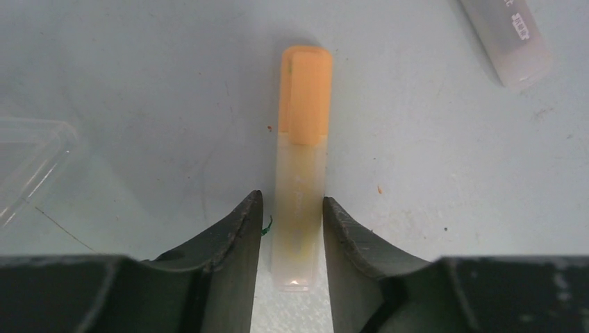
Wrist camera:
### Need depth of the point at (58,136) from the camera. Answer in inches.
5.5in, roughly.

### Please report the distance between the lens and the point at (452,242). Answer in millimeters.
Somewhere near 161mm.

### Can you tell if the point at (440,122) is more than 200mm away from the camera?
No

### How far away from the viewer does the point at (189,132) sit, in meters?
I'd say 0.144m.

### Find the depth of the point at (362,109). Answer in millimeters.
It's about 148mm away.

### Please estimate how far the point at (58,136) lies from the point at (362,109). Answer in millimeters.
It's about 146mm.

